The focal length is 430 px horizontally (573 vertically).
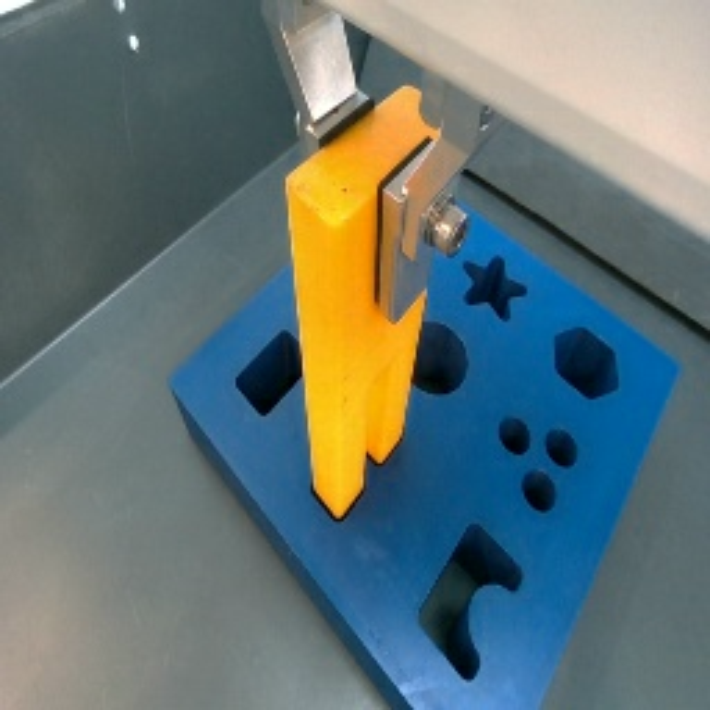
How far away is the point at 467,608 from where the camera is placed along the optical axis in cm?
20.9

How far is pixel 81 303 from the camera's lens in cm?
34.1

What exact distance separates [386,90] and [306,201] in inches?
15.51

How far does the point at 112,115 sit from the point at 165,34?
6.2 cm

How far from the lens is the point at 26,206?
0.968ft

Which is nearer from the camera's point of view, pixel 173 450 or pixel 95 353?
pixel 173 450

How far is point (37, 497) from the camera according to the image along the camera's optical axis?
0.906ft

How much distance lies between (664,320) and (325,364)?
0.338 m

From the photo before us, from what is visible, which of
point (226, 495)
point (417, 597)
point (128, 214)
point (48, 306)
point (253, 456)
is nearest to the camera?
point (417, 597)

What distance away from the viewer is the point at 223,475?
27.5 cm

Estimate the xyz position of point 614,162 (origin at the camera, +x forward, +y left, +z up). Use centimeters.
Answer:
(6.4, -4.0, 2.2)

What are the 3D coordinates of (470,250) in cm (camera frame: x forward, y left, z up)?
(31.4, -8.9, 5.7)

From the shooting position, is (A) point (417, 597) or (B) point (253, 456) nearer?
(A) point (417, 597)

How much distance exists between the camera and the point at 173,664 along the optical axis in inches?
9.30

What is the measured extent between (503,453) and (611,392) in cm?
8.5

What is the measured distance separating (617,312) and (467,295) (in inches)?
6.01

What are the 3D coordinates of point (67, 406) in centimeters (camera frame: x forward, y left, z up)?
(30.7, 20.0, -2.8)

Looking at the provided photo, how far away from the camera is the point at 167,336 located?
1.105 feet

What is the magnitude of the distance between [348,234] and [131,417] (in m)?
0.250

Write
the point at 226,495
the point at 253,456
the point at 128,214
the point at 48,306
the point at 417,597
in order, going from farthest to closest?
the point at 128,214
the point at 48,306
the point at 226,495
the point at 253,456
the point at 417,597

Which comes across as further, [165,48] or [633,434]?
[165,48]

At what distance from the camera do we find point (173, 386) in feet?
0.842

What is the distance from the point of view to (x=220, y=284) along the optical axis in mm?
362
